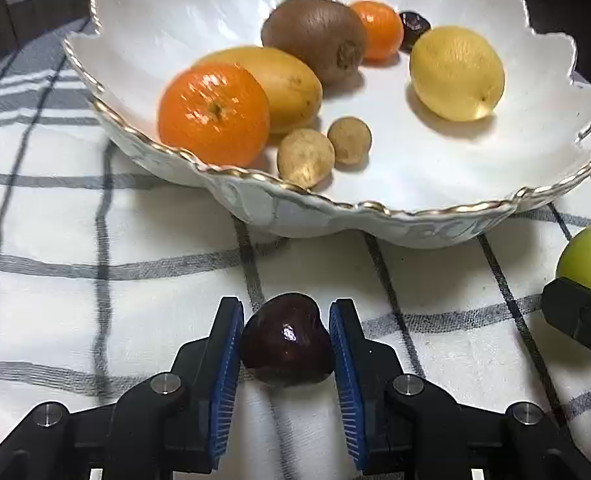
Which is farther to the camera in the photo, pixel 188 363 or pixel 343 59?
pixel 343 59

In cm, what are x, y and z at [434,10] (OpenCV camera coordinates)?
(10.8, -17.4, 25.5)

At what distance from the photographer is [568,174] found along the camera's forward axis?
12.0cm

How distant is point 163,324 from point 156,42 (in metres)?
0.17

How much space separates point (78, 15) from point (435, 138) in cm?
72.7

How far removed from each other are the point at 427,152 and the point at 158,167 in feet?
0.46

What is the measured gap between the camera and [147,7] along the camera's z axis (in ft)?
0.67

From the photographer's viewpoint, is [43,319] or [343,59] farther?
[343,59]

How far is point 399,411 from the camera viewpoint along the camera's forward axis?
0.08 metres

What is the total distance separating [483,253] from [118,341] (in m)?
0.17

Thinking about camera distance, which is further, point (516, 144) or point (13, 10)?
point (13, 10)

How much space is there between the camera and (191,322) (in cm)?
14.6

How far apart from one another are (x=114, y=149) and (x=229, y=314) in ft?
0.44

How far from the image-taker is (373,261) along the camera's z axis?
0.17 metres

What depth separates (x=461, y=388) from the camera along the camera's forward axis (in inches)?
5.47

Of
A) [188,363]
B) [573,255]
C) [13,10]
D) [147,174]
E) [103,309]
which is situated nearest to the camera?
[188,363]

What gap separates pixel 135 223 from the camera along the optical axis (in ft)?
0.56

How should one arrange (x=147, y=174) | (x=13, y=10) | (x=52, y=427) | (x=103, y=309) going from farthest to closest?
(x=13, y=10), (x=147, y=174), (x=103, y=309), (x=52, y=427)

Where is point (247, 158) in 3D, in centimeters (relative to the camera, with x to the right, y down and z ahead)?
(-1.9, -3.3, 15.7)

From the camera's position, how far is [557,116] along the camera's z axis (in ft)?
0.57

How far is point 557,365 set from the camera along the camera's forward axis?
0.14m

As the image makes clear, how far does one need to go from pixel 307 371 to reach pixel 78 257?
0.370ft

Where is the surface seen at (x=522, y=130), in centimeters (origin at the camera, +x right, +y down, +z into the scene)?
(13.1, -6.0, 19.7)
